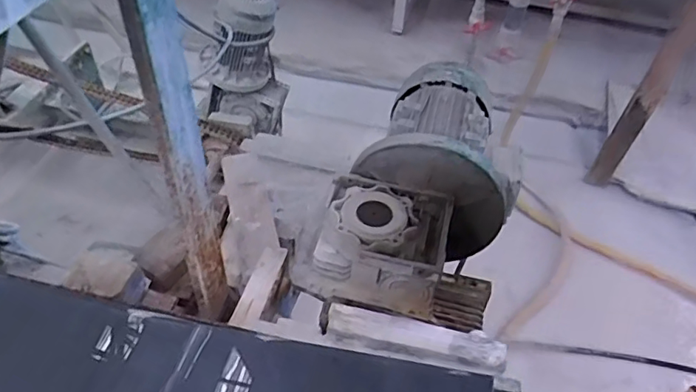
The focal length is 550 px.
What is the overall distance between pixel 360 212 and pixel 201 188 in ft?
0.56

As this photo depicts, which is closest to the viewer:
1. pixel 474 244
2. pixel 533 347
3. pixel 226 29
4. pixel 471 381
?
pixel 471 381

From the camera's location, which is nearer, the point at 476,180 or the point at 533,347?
the point at 476,180

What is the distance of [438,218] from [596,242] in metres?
1.39

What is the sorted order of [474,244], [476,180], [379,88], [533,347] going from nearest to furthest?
[476,180] < [474,244] < [533,347] < [379,88]

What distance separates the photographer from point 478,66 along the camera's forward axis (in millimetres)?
1900

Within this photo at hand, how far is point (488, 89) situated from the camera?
2219 millimetres

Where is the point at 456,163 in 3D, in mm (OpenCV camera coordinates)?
(120, -37, 612)

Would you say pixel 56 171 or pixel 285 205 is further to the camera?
pixel 56 171

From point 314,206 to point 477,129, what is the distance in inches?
17.84

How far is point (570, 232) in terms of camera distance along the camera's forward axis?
1.84m

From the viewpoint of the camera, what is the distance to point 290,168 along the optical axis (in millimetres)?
1168

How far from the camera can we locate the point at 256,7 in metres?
1.32

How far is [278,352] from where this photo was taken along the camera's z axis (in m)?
0.54

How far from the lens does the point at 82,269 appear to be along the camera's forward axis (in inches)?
28.16

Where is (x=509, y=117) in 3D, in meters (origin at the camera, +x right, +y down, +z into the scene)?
(0.736, -0.355, 2.511)

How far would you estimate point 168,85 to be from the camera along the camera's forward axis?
0.44m

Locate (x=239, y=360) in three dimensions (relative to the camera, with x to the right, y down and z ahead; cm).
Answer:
(-10.5, 15.9, 53.2)

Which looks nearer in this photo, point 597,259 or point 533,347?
point 533,347

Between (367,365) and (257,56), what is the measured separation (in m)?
1.14

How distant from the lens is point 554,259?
1.77 m

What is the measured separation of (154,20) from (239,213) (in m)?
0.49

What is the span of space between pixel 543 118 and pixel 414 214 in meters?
1.99
